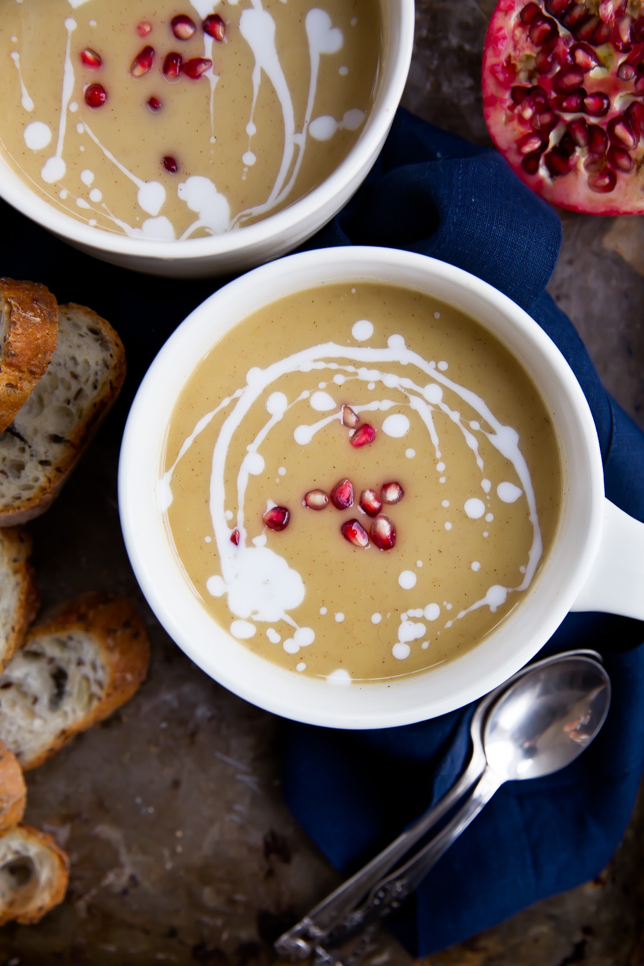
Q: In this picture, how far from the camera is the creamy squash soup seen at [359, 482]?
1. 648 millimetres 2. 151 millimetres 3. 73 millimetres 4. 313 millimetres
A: 4
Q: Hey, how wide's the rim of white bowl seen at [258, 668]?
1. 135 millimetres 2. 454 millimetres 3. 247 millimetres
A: 1
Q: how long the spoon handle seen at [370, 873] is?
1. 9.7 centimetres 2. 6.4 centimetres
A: 1
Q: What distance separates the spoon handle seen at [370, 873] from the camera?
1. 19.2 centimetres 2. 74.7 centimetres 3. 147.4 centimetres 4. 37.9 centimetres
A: 4
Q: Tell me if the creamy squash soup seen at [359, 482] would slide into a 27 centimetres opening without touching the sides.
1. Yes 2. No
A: 1
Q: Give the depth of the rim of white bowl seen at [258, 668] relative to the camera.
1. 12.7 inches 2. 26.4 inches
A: 1
